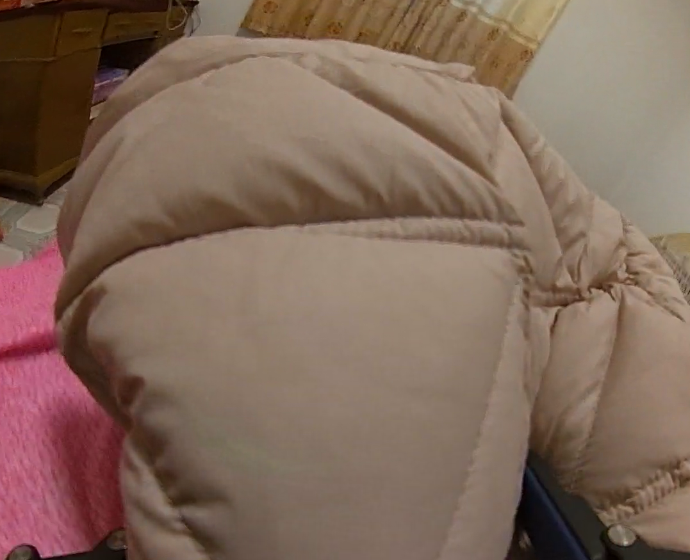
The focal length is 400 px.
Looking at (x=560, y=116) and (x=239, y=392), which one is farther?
(x=560, y=116)

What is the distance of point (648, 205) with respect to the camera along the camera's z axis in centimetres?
160.4

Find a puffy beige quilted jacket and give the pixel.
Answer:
(316, 313)

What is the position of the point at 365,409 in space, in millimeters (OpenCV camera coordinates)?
(3, 20, 58)

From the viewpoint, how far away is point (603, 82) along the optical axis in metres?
1.618

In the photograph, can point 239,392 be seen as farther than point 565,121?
No

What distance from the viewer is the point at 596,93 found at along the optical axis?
5.462 ft

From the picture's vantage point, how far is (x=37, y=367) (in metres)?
0.198

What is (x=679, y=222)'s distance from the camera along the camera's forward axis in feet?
4.481

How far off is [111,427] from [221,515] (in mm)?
187

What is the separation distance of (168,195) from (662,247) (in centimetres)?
191.5

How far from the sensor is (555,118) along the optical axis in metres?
1.797

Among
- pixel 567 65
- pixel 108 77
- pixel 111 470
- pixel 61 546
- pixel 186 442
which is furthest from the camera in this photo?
pixel 567 65

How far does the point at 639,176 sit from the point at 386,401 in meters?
2.428

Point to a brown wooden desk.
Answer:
(41,76)

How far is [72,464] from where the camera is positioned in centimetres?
16.1

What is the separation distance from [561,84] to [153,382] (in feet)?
7.497

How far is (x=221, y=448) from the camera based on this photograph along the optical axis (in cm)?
5.2

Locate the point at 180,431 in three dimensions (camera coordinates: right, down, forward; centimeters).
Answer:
(-2.6, 2.2, 5.4)
